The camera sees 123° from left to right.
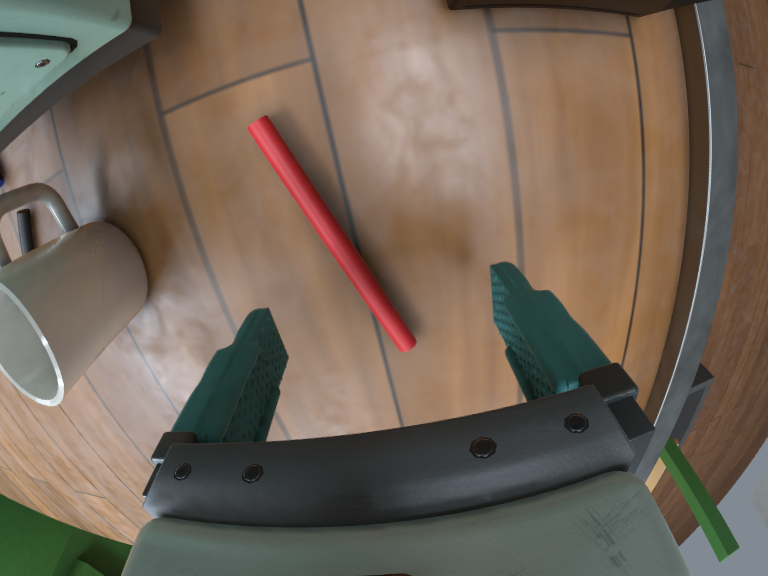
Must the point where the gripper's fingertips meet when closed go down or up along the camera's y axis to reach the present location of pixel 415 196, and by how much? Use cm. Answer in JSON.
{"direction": "up", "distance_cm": 5.8}

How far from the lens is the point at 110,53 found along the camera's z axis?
8.8cm

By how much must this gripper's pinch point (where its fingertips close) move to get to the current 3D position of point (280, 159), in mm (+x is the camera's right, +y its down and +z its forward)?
(-49, -73, 6)

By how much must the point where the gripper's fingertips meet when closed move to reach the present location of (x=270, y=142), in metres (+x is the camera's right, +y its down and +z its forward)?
(-0.053, -0.081, 0.002)

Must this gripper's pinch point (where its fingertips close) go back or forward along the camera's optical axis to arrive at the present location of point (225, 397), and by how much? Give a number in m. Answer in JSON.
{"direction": "back", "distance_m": 0.054}

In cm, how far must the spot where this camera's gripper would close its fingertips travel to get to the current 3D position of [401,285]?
5.2

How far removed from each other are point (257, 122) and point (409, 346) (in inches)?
5.76

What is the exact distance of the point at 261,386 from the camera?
0.416 feet

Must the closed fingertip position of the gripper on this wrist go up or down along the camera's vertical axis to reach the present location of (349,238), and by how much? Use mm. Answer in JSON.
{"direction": "up", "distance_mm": 38}

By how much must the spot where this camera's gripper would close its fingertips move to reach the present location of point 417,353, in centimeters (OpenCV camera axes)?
(2.2, 3.0, 7.0)

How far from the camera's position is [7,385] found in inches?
9.99

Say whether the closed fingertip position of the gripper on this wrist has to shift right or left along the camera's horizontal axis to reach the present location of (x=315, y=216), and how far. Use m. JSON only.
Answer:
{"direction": "left", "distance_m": 0.033}

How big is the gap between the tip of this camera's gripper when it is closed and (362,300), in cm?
5.5

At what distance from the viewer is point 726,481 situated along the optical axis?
2195 mm

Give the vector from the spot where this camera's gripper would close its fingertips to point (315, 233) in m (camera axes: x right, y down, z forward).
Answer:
(-0.036, -0.041, 0.035)

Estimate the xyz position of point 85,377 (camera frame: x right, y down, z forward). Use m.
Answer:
(-0.269, 0.081, 0.238)

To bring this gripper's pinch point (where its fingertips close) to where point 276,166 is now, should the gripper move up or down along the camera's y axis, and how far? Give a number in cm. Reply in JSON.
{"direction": "up", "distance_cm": 7.0}

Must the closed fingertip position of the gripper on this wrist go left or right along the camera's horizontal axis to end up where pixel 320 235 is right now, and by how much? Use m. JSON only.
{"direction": "left", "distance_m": 0.032}
